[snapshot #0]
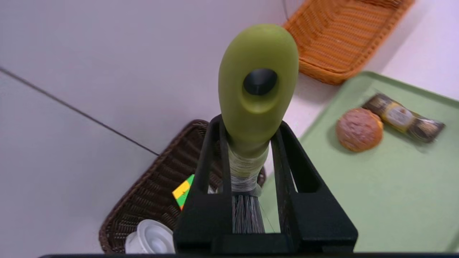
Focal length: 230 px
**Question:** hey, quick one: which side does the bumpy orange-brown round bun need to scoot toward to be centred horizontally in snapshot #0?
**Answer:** left

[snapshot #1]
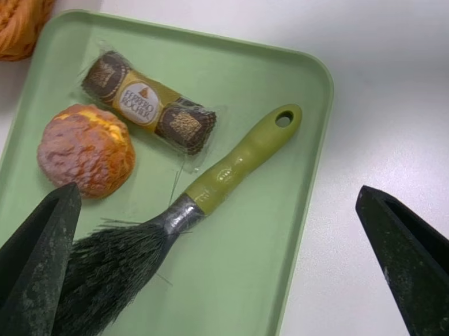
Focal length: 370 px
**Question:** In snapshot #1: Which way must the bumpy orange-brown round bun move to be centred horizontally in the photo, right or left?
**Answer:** right

